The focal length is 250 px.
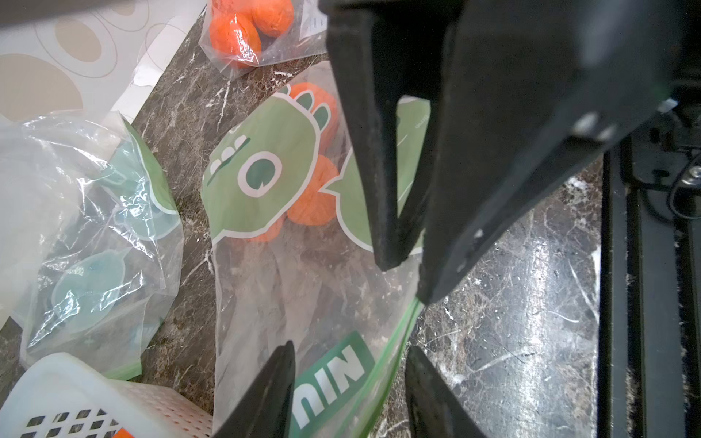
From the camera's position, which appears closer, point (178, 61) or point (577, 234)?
point (577, 234)

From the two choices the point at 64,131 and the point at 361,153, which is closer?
the point at 361,153

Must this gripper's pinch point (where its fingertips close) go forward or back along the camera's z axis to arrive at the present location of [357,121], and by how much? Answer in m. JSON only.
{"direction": "back", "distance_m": 0.020}

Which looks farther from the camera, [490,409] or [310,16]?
[310,16]

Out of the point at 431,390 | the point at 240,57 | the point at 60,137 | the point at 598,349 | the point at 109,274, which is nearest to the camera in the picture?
the point at 431,390

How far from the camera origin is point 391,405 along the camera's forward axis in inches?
8.13

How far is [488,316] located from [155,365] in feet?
1.162

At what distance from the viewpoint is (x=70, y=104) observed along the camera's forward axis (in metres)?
0.428

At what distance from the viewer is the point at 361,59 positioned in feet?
0.212

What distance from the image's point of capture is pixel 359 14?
6.1 cm

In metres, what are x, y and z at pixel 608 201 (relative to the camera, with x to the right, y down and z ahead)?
(0.229, -0.013, 0.215)

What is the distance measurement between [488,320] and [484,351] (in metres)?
0.024

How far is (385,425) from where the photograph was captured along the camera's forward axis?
0.666 ft

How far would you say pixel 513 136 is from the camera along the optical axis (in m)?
0.042

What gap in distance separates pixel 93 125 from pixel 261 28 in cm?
27.2

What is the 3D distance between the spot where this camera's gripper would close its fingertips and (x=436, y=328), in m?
0.150

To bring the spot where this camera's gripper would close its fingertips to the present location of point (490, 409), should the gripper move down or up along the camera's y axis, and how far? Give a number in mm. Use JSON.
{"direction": "down", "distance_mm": 88}

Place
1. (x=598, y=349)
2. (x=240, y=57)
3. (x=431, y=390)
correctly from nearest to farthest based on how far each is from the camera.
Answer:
(x=431, y=390) → (x=598, y=349) → (x=240, y=57)

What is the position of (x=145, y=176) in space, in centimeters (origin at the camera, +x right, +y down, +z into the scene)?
(-24.3, -4.7, 29.5)

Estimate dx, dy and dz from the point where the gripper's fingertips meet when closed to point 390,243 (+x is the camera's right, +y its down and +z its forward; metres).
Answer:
(0.017, -0.041, 0.001)

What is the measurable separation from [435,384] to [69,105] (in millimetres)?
664

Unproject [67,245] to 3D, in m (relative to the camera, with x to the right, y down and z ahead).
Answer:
(-0.313, 0.029, 0.273)

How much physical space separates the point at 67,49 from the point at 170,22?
20.1 cm

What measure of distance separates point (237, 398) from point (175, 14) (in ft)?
2.337

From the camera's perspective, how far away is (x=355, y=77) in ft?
0.225

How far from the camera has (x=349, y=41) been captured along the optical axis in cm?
6.5

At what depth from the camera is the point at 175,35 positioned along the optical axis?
53.5 centimetres
